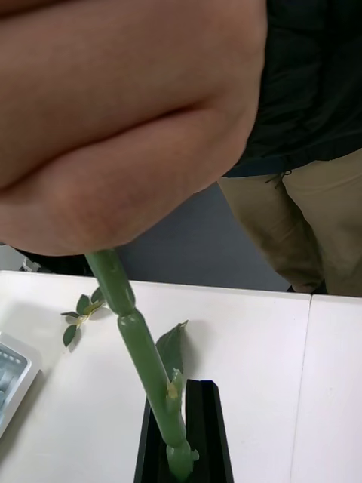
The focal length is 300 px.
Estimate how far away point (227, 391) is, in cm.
37.9
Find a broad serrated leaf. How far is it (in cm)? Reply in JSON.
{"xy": [83, 303], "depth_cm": 59.9}
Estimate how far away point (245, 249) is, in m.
1.428
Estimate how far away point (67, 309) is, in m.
0.624
